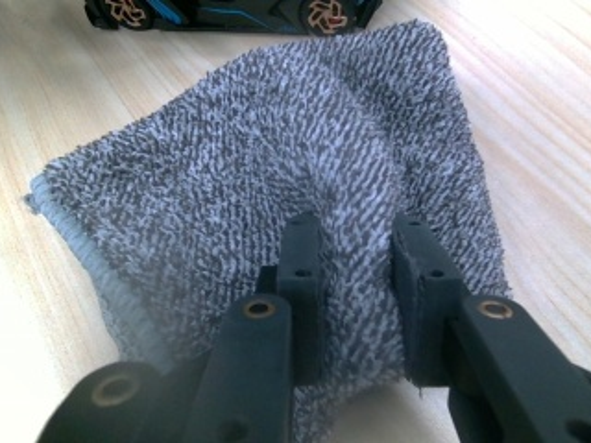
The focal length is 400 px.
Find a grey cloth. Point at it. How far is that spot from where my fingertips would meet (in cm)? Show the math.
Where the fingertips would meet: pixel (348, 244), depth ~ 11.2 cm
Grey cloth: pixel (277, 167), depth ~ 9.4 cm
Forward = object depth - fingertip depth = 9.4 - 11.2 = -1.8 cm
Right of the fingertips ~ -1.8 cm
Down from the fingertips ~ -1.9 cm
Distance = sqrt(forward**2 + right**2 + down**2) = sqrt((-1.8)**2 + (-1.8)**2 + (-1.9)**2) = 3.2 cm
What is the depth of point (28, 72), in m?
0.179
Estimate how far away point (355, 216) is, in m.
0.082
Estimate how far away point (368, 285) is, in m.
0.077
